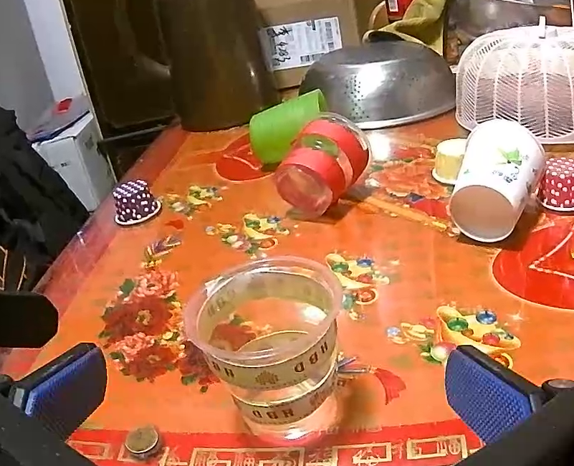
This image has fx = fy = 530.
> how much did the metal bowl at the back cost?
Can't tell the price from a photo.
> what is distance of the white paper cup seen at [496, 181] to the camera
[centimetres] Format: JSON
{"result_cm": 35.5}
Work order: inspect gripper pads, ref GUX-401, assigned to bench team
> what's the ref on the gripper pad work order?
The ref is GUX-401.
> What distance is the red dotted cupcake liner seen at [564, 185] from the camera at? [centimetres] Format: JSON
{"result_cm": 39.1}
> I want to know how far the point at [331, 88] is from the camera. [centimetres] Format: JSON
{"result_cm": 67.7}
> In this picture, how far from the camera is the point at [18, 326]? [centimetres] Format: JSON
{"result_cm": 15.6}
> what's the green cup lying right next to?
a red and clear cup on its side
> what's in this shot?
A gripper's view of a table with a bright orange-red patterned cover, holding a clear plastic cup, other cups lying on their sides, small cupcake liners and a metal bowl.
